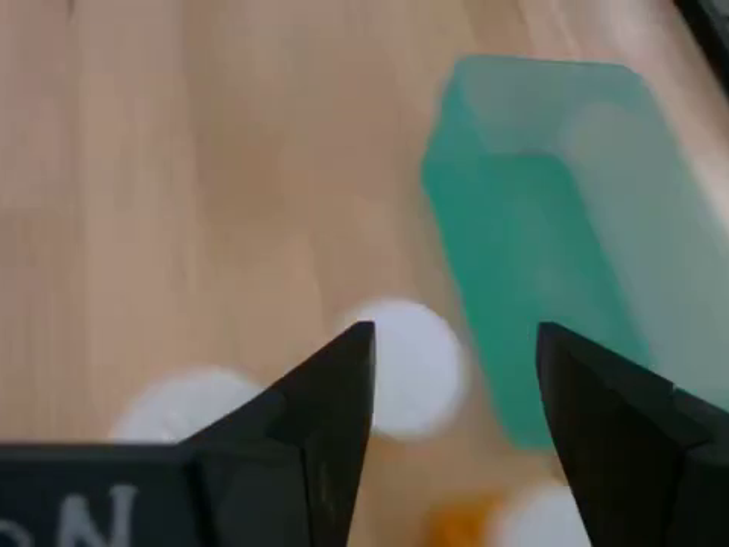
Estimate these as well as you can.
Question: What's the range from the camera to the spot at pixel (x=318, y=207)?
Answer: Roughly 250 millimeters

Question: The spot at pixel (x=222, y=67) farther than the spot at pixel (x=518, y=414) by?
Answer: Roughly 45 millimeters

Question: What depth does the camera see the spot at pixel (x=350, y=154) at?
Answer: Roughly 271 millimeters

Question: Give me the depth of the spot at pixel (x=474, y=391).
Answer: Roughly 228 millimeters

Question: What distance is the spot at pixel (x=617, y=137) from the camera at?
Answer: Roughly 344 millimeters

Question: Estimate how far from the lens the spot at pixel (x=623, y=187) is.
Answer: Roughly 324 millimeters

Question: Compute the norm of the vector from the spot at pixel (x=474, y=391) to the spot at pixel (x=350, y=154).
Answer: Roughly 140 millimeters

